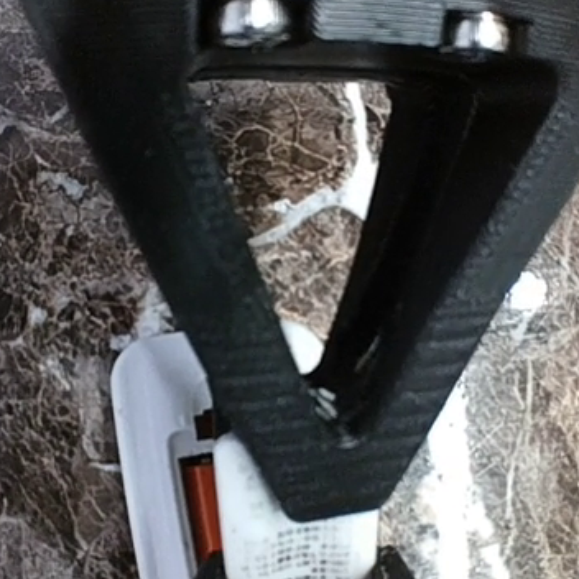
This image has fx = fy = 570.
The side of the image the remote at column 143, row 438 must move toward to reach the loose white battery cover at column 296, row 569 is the right.
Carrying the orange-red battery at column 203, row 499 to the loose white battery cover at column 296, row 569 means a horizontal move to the right in the frame.
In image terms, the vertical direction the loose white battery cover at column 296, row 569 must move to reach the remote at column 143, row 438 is up.
